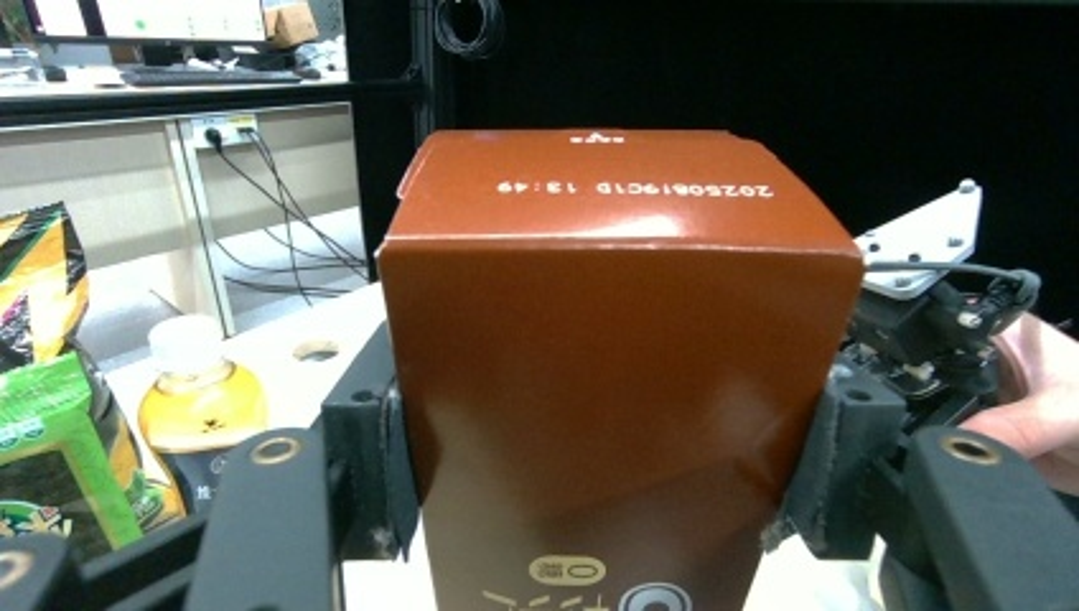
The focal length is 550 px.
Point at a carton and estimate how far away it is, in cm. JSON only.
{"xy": [612, 383], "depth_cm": 7.2}
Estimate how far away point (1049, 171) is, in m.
0.842
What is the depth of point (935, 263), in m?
0.207
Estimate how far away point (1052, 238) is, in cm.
86.5
